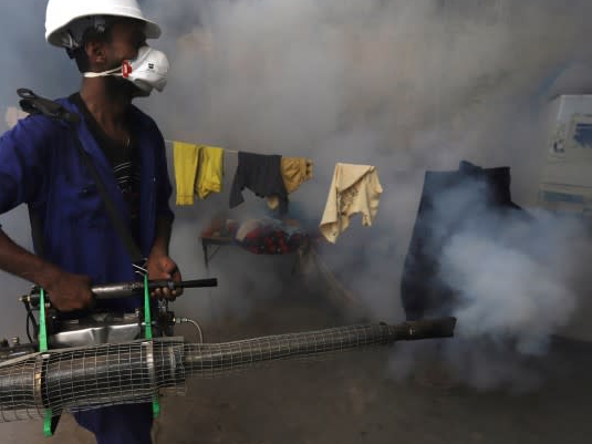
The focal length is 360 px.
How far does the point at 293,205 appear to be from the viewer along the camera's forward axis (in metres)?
5.57

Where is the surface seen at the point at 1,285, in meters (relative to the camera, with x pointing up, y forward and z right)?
(-0.97, 4.97, -4.51)

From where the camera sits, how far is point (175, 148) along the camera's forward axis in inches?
157

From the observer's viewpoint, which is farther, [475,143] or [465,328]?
[475,143]

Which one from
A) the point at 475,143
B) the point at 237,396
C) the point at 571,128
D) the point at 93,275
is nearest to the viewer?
the point at 93,275

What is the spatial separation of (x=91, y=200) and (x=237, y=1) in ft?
16.4

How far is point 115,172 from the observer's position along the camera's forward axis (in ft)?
5.69

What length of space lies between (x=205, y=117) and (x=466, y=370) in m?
4.95

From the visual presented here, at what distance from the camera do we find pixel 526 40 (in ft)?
16.0

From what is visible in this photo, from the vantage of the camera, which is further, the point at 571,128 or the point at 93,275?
the point at 571,128

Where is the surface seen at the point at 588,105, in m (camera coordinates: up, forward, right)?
(1.19, 4.15, 3.04)

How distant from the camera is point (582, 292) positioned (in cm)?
437

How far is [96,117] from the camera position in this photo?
67.3 inches

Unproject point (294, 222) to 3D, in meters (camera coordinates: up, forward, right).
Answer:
(-0.02, 5.37, -0.05)

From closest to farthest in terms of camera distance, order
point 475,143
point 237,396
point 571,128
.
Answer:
point 237,396, point 571,128, point 475,143

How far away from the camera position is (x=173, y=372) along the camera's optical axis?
1.28 m

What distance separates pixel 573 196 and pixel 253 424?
4239 mm

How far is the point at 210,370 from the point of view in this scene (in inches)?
53.4

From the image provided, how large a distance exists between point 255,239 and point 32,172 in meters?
3.30

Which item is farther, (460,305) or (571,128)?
(571,128)

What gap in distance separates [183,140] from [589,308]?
19.3 ft

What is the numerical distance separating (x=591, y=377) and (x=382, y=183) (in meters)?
3.06

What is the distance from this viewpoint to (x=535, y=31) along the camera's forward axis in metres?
4.82
